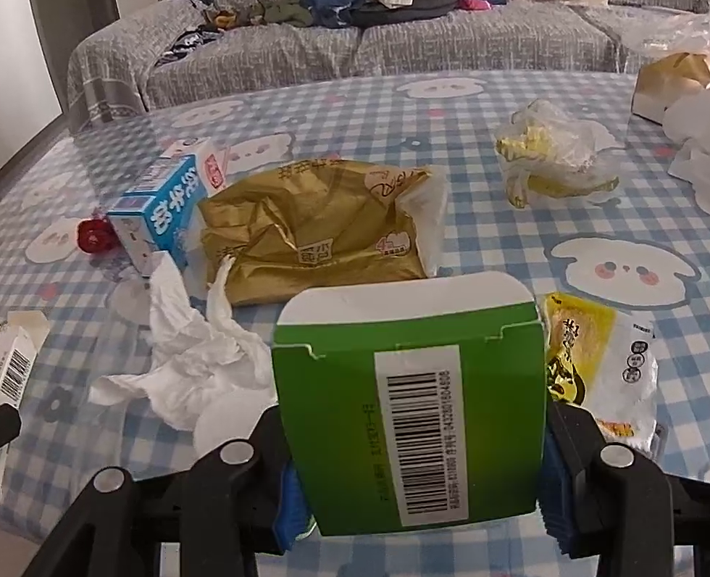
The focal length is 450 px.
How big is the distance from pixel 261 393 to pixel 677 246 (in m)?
0.298

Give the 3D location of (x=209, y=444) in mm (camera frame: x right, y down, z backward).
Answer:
(-55, 57, -151)

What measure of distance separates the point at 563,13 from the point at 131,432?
4.578 ft

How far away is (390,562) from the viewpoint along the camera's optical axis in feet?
0.557

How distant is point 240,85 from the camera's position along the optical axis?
3.515ft

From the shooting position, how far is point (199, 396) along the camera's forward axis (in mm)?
231

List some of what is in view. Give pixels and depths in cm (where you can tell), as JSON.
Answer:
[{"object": "green barcode box", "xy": [414, 396], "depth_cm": 7.9}, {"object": "yellow snack packet", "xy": [603, 360]}]

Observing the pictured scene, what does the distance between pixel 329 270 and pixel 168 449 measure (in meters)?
0.151

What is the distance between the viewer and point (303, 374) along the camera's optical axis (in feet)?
0.263

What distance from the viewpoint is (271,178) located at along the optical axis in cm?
25.6

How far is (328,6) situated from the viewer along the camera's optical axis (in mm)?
1074

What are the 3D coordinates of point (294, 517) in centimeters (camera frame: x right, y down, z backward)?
(-1.3, 4.4, -7.9)

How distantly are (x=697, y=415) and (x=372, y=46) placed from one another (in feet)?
3.418

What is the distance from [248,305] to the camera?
0.293 metres

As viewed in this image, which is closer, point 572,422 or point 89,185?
point 572,422

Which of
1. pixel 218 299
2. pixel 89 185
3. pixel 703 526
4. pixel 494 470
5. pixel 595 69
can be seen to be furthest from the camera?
pixel 595 69

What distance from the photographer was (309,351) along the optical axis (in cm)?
8.0

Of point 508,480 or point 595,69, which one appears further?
point 595,69
